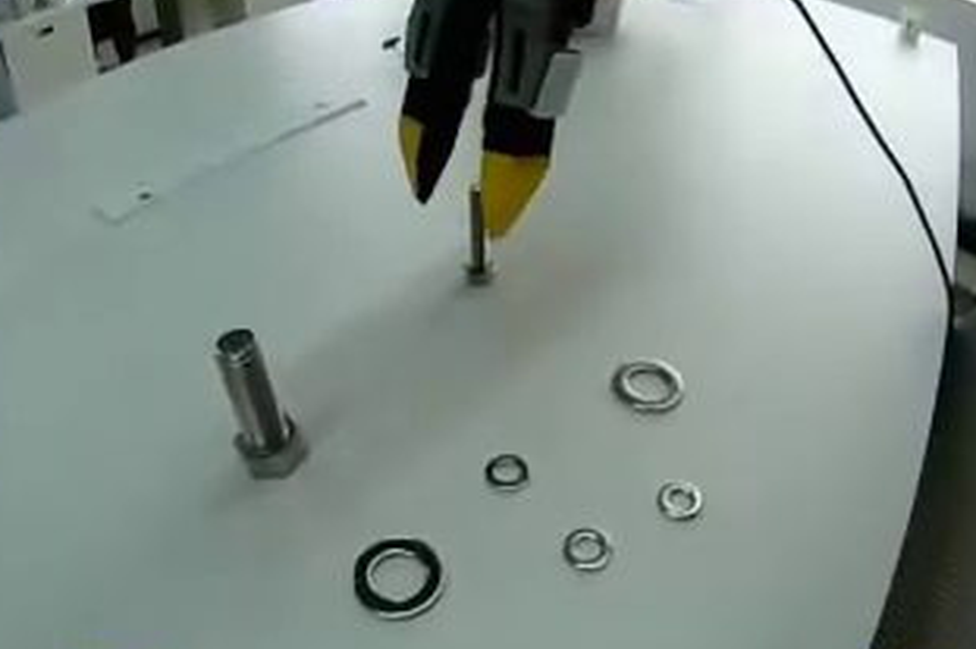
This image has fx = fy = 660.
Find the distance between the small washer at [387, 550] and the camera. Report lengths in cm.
I'd estimate 25.2 cm.

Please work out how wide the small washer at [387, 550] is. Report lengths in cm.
About 3.4 cm.

